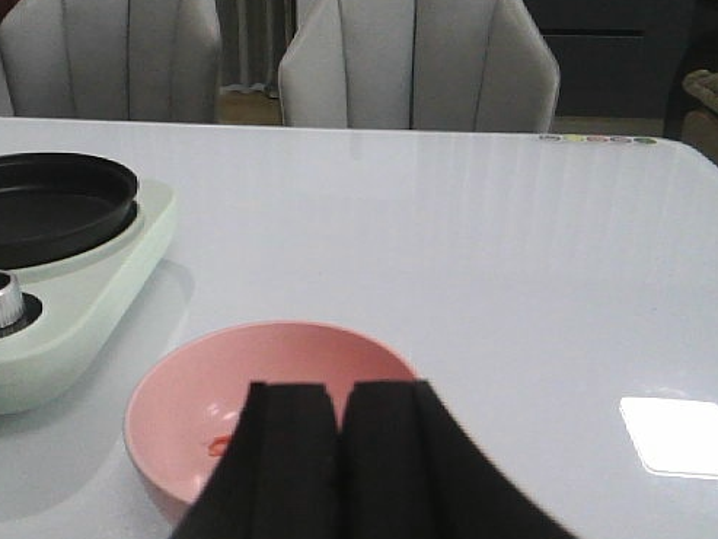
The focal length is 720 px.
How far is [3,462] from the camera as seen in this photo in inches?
14.40

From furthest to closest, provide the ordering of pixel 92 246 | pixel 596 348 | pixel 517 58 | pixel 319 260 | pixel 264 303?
pixel 517 58 → pixel 319 260 → pixel 264 303 → pixel 596 348 → pixel 92 246

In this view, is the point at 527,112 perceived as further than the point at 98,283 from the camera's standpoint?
Yes

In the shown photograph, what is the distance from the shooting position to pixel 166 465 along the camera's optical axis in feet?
1.08

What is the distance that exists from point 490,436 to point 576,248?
10.47 inches

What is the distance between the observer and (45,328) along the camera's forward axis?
367 mm

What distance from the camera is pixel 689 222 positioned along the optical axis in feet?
2.21

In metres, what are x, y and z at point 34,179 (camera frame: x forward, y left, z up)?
(0.543, 0.251, 0.069)

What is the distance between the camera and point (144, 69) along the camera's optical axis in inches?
61.98

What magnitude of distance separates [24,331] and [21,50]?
135.0cm

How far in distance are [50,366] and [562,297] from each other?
0.35m

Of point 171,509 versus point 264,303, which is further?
point 264,303

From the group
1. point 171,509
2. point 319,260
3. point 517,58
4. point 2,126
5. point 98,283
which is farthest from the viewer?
point 517,58

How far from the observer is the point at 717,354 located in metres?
0.48

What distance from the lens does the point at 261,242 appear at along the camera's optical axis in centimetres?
60.6

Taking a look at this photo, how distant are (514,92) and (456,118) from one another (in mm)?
120

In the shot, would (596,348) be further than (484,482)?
Yes

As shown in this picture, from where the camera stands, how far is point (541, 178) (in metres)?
0.77

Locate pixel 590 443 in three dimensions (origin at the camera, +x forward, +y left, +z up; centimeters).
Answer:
(39.8, -12.4, -9.3)

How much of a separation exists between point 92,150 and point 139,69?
0.87m

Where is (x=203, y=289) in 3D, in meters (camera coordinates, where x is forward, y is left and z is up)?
(0.531, 0.116, -0.015)

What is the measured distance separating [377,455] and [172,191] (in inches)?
18.56

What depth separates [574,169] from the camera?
791mm
